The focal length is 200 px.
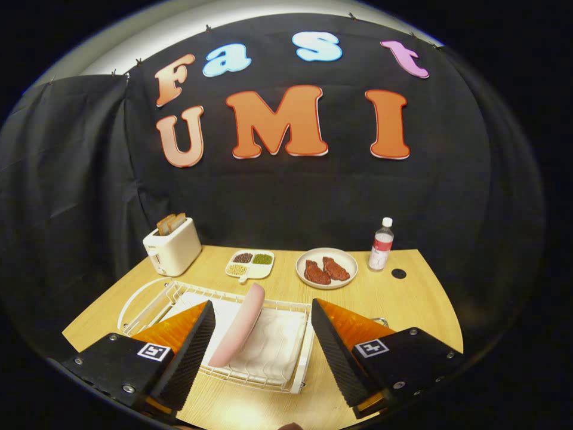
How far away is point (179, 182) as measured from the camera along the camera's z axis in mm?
792

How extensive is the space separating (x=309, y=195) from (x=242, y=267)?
37.0cm

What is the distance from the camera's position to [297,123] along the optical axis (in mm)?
604

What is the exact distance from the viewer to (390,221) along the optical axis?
0.503 metres

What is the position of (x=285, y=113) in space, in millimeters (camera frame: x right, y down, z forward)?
(9, -403, 595)

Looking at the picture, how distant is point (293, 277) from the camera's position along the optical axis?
22.35 inches

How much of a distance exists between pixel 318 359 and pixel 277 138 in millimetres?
737

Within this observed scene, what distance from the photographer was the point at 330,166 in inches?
25.37

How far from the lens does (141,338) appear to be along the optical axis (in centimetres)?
6.4

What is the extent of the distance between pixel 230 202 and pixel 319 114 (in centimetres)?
52.0

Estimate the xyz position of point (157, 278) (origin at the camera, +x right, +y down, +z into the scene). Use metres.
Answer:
(-0.429, 0.246, 0.520)

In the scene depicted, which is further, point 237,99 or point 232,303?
point 237,99

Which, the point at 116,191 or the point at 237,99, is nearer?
the point at 237,99

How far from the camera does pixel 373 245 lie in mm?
546

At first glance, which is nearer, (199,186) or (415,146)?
(415,146)

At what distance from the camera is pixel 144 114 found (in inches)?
26.30

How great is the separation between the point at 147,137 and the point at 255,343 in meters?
1.066
